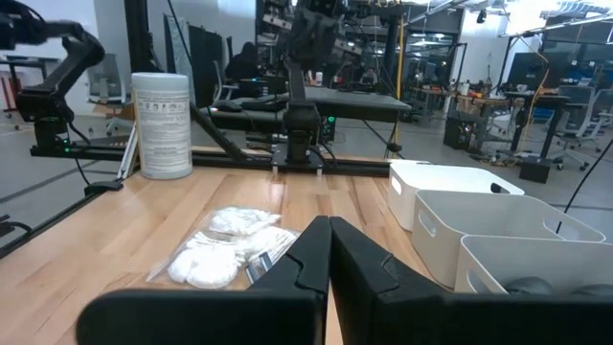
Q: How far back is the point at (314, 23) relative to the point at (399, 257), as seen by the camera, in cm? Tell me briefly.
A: Something like 10.0 cm.
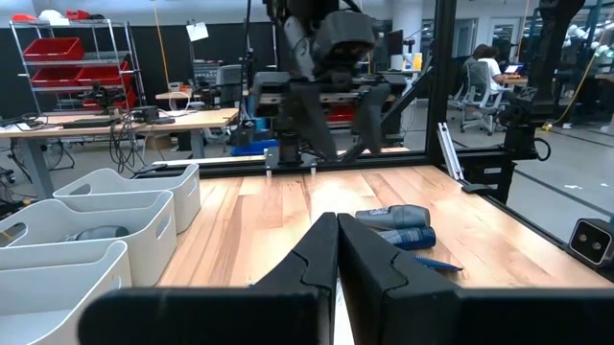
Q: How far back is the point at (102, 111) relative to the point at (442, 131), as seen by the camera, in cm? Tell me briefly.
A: Something like 162.9 cm.
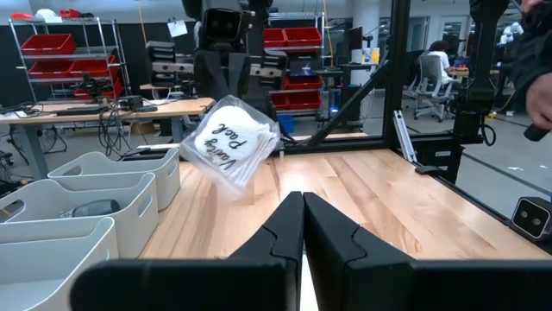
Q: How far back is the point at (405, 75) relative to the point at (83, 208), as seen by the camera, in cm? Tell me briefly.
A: Something like 29.0 cm.
